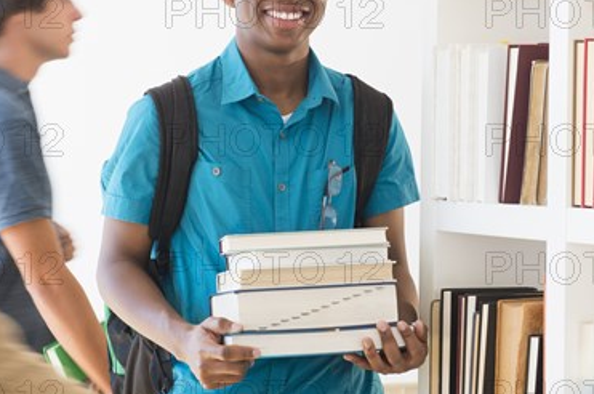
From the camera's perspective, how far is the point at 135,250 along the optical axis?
2.40m

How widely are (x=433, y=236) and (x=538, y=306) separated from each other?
0.31 meters

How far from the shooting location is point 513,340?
2.64m

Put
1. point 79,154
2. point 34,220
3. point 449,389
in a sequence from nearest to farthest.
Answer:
1. point 34,220
2. point 449,389
3. point 79,154

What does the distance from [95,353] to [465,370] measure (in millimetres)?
793

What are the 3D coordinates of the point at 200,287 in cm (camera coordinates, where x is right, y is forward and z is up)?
(-18, 241, -17)

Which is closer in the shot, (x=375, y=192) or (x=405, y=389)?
(x=375, y=192)

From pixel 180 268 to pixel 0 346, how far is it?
1.03 metres

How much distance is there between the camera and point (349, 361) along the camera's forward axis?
8.00ft

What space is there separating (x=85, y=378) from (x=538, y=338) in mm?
975

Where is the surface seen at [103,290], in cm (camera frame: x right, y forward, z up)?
(-36, 240, -17)

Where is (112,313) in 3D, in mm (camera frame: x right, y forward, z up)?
(-371, 2602, -234)

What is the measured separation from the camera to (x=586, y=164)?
96.3 inches

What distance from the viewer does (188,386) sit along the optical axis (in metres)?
2.40

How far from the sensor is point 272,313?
2.36 m

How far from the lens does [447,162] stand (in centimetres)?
279

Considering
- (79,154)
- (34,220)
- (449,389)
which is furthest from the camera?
(79,154)

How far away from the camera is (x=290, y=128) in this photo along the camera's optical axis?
246cm

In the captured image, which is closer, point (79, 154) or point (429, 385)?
point (429, 385)

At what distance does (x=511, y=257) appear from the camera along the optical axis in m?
2.89

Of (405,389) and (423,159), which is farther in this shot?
(405,389)

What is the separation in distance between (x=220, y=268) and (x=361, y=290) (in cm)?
27

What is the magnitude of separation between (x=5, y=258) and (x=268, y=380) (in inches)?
20.9
